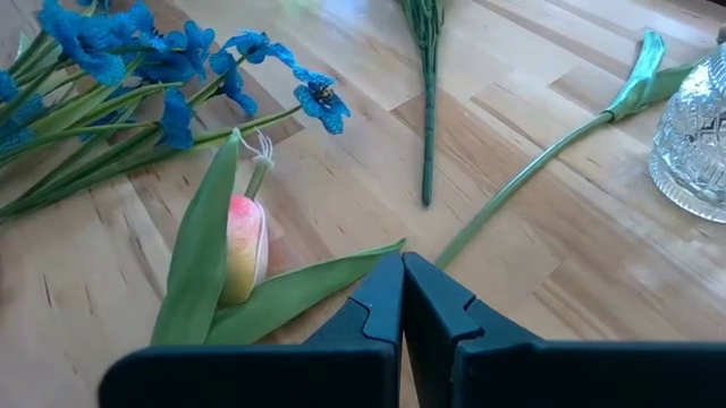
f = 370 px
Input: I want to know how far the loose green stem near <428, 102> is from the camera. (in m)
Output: 0.212 meters
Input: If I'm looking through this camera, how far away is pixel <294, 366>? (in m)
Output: 0.035 meters
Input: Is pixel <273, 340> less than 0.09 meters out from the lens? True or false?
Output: False
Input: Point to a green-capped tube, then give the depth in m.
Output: No green-capped tube visible
